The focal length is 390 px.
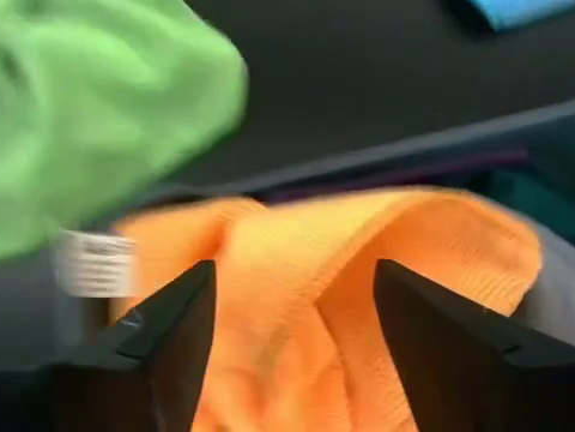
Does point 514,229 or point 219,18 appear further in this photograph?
point 219,18

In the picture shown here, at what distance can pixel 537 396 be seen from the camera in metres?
0.055

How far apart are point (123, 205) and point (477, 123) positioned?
0.235 metres

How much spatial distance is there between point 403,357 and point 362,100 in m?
0.196

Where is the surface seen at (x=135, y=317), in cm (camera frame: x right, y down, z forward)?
(-2.8, 1.8, 6.9)

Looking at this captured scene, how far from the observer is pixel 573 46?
25.1cm

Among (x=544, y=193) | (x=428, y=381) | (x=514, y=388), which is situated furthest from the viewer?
(x=544, y=193)

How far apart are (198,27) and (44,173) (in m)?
0.129

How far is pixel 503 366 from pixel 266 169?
0.206 metres

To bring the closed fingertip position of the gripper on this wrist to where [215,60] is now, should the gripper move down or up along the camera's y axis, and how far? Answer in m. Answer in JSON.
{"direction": "up", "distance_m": 0.114}

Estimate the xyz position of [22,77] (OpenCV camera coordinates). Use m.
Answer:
(-0.161, -0.084, 0.225)

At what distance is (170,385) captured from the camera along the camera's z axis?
0.210ft

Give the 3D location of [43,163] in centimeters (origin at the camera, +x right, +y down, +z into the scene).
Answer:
(-14.3, -3.0, 21.8)

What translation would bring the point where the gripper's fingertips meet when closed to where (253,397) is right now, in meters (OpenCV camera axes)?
(-0.018, 0.047, 0.031)

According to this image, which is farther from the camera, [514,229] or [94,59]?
[94,59]

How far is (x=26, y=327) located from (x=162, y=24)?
0.722ft

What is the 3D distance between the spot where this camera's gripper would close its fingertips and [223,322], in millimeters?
43

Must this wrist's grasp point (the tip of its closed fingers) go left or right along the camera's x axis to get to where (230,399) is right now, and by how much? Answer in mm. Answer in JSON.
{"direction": "left", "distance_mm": 26}

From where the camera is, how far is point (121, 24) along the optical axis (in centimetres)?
23.0

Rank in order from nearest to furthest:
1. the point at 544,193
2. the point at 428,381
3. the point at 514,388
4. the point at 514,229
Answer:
the point at 514,388 < the point at 428,381 < the point at 514,229 < the point at 544,193

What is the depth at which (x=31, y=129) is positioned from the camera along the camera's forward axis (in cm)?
23.1

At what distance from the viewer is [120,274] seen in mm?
143

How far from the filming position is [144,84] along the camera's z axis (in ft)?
0.759

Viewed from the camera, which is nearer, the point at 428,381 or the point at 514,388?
the point at 514,388

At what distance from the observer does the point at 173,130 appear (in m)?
0.242

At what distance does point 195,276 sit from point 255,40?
0.210 meters

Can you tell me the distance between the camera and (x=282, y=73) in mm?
254
